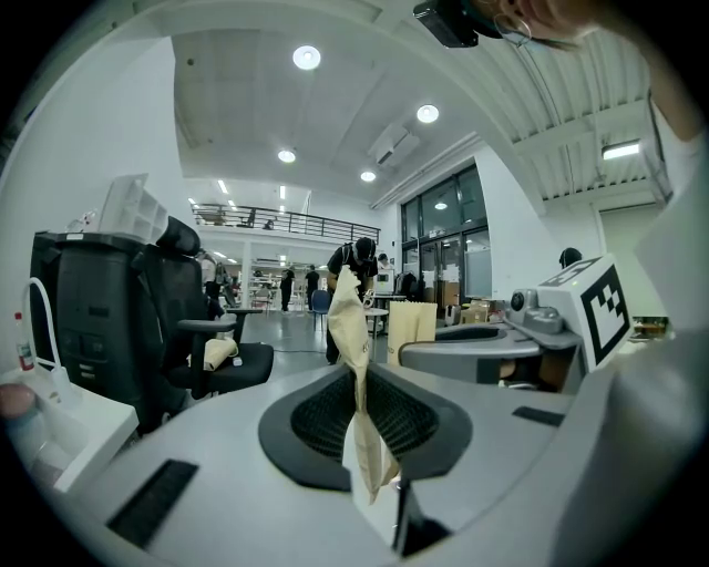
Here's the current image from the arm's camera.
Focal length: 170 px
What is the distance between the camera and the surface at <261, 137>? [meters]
About 3.53 meters.
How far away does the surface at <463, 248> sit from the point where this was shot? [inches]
It's about 156 inches away.
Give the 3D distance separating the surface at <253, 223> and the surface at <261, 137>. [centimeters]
263 centimeters or so.
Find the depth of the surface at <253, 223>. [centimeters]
Somewhere near 475 centimeters.
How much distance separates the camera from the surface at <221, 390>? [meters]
0.52 meters, roughly.
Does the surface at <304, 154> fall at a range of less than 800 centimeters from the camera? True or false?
True
